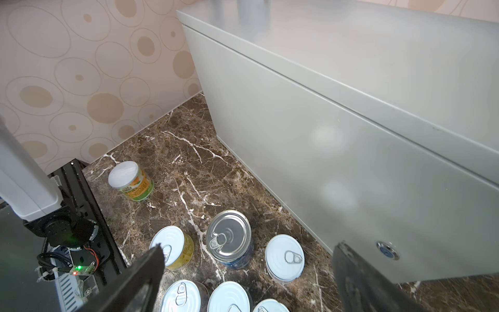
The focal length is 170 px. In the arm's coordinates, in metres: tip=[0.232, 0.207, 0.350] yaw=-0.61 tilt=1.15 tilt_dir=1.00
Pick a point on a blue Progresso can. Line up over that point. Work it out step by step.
Blue Progresso can: at (229, 239)
Spot straight below the gripper: (262, 291)
Gap right in the picture ≈ -0.055 m
Gap up in the picture ≈ 0.068 m
Picture right, in the arm's axes = (cos(yaw), sin(yaw)) = (cos(-0.61), sin(-0.61)) = (0.820, -0.573)
Picture up, in the arm's axes = (-sin(yaw), cos(yaw)) = (0.573, 0.820)
Move = gap right × picture right + gap up × picture up = -0.055 × (0.820, -0.573) + 0.068 × (0.573, 0.820) = (-0.006, 0.087) m
Target = tip + move = (0.232, 0.207) + (-0.006, 0.087) = (0.226, 0.294) m
Distance to move = √((-0.006)² + 0.087²) = 0.087 m
Already lined up (within 0.02 m)? 0.087 ≥ 0.02, so no
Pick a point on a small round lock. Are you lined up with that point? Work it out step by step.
Small round lock: at (385, 248)
Spot straight below the gripper: (262, 291)
Gap right in the picture ≈ 0.173 m
Gap up in the picture ≈ 0.034 m
Picture right, in the arm's axes = (cos(yaw), sin(yaw)) = (cos(-0.61), sin(-0.61)) = (0.820, -0.573)
Picture up, in the arm's axes = (-sin(yaw), cos(yaw)) = (0.573, 0.820)
Move = gap right × picture right + gap up × picture up = 0.173 × (0.820, -0.573) + 0.034 × (0.573, 0.820) = (0.161, -0.071) m
Target = tip + move = (0.232, 0.207) + (0.161, -0.071) = (0.393, 0.136) m
Distance to move = √(0.161² + (-0.071)²) = 0.176 m
Lined up (within 0.02 m)? 0.176 ≥ 0.02, so no
